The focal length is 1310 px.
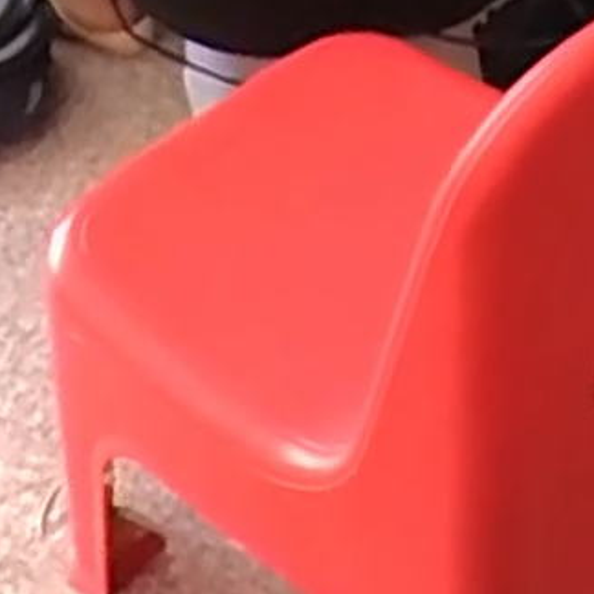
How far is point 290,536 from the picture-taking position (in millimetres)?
672

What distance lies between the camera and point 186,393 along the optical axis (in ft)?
2.367

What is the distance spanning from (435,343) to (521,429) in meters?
0.067

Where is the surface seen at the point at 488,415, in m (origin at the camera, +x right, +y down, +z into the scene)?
(0.086, 0.053, 0.589)

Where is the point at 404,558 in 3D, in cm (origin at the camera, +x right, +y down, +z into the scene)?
(5.3, 12.8, 65.1)

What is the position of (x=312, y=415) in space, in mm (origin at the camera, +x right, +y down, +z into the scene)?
(8, 64, 713)

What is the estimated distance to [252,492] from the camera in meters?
0.691

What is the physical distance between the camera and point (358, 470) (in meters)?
0.626

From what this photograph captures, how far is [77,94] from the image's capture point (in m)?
1.414

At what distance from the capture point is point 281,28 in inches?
40.14

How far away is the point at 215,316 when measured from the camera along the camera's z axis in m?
0.744

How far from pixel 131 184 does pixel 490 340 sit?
0.301 metres

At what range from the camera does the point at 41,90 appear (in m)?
1.443

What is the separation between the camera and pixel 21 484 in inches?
41.52
